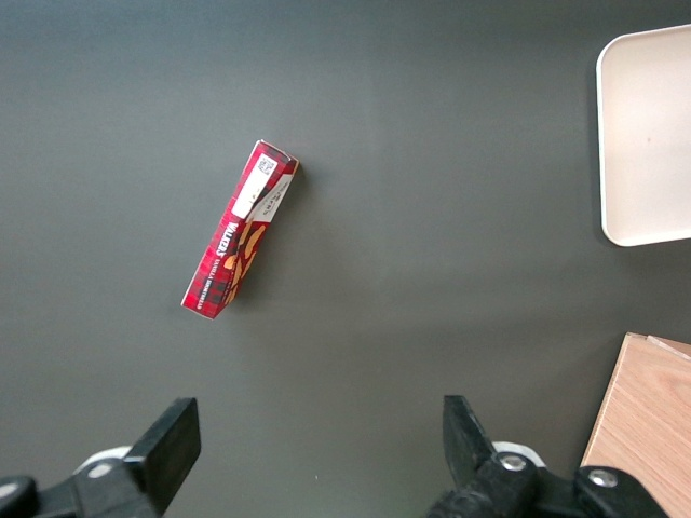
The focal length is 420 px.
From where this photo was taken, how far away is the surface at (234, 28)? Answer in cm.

About 52.2 cm from the camera.

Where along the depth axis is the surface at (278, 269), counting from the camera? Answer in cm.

It's roughly 57.7 cm from the lens.

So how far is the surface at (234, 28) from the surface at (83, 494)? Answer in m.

Approximately 0.560 m.

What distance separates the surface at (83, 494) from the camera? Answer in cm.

8.9 cm from the camera.

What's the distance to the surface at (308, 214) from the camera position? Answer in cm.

The depth is 56.4 cm.

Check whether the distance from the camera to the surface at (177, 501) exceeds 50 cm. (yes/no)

Yes.

